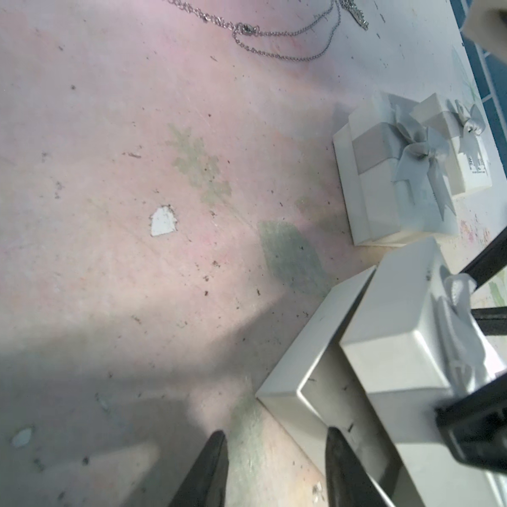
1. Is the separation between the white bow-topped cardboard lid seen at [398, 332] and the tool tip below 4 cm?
nope
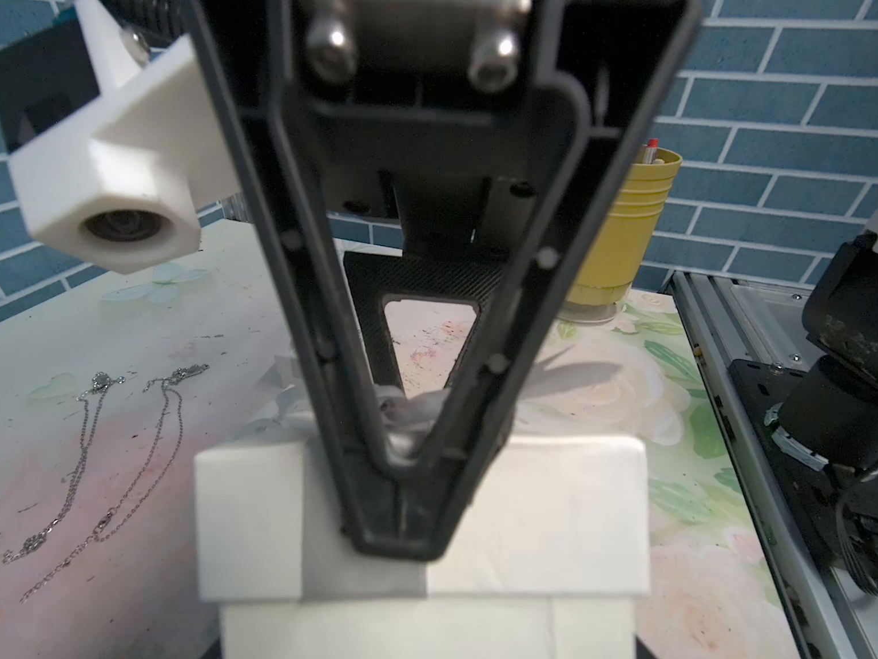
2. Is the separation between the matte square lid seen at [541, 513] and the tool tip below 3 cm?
nope
